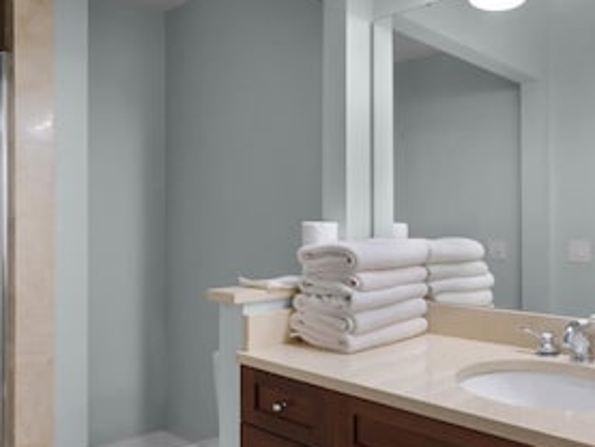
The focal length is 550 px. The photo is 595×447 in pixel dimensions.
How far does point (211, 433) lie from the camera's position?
301 centimetres

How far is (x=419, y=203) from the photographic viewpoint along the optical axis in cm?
185

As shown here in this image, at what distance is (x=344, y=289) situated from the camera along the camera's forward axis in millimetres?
1516

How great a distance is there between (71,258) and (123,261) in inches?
22.2

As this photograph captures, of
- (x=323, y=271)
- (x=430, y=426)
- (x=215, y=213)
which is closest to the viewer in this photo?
(x=430, y=426)

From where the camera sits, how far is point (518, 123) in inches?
61.4

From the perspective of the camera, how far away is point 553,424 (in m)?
0.87

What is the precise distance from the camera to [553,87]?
4.78ft

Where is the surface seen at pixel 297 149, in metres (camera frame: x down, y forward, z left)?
(-0.34, 2.58, -0.03)

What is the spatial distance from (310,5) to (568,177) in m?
1.52

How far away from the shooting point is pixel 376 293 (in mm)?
1535

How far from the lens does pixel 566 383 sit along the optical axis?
126 centimetres

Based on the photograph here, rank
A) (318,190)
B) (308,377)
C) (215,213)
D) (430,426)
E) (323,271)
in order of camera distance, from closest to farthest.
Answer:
(430,426)
(308,377)
(323,271)
(318,190)
(215,213)

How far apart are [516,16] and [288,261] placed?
1.50 metres

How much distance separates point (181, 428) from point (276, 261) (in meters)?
1.21

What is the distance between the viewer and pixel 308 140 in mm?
2522

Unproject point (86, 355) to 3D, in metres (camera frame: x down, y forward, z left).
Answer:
(0.61, 2.82, 0.91)

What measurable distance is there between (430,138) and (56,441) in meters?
2.08

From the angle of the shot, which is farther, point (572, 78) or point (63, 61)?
point (63, 61)

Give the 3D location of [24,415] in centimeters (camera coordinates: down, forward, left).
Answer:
(79, 258, 106)

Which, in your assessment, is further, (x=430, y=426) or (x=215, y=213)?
(x=215, y=213)

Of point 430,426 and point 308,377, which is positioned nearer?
point 430,426

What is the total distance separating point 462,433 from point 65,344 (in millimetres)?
2149
